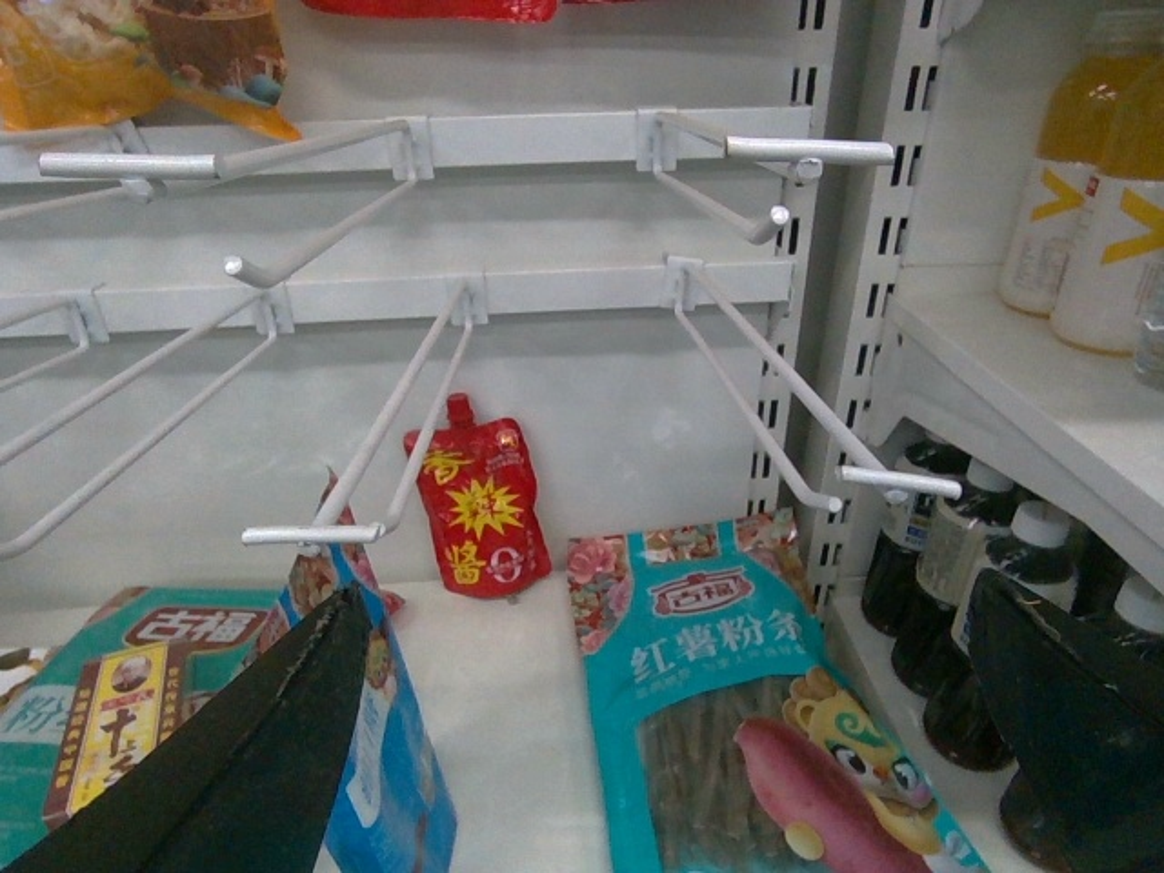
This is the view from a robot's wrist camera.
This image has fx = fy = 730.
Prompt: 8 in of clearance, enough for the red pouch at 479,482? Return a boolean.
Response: True

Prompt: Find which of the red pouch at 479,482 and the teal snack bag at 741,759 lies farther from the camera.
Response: red pouch

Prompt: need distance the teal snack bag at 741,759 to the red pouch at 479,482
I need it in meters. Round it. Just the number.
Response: 0.28

